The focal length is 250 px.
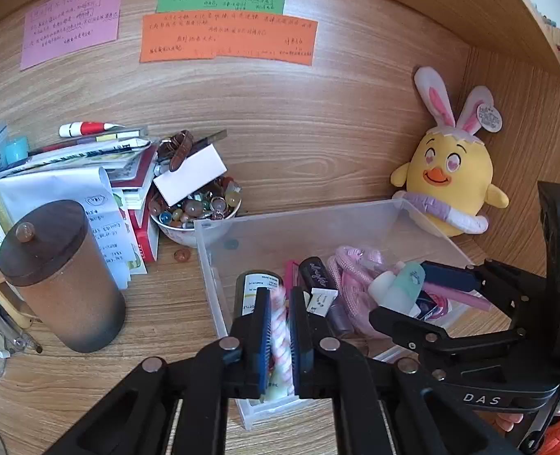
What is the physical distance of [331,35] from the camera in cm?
25.1

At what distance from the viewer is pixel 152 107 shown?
0.812ft

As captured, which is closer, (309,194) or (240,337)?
(240,337)

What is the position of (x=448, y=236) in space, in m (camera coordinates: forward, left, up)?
(0.338, -0.269, -0.013)

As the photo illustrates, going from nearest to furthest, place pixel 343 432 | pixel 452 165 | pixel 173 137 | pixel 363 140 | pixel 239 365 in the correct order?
pixel 343 432
pixel 239 365
pixel 173 137
pixel 452 165
pixel 363 140

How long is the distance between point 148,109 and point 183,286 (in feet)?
0.689

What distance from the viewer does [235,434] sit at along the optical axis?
0.458 feet

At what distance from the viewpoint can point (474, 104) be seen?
0.962 ft

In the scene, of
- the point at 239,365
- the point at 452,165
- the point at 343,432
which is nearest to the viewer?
the point at 343,432

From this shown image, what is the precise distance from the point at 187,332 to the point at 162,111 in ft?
0.809

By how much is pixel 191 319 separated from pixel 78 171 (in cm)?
16.5

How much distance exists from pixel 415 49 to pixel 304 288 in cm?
39.3

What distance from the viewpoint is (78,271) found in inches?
5.19

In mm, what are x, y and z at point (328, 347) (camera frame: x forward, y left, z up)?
(75, -16, -40)

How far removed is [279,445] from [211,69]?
0.372m

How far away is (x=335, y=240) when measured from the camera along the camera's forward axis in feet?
0.953

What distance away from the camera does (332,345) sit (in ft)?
0.251

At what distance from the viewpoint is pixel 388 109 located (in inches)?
13.49

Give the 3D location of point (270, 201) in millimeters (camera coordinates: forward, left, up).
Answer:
(379, 14, 39)

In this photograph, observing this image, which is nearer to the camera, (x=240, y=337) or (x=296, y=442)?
(x=240, y=337)

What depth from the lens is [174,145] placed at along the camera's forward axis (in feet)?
0.797

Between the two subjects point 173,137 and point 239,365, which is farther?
point 173,137

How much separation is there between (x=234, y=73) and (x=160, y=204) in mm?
175
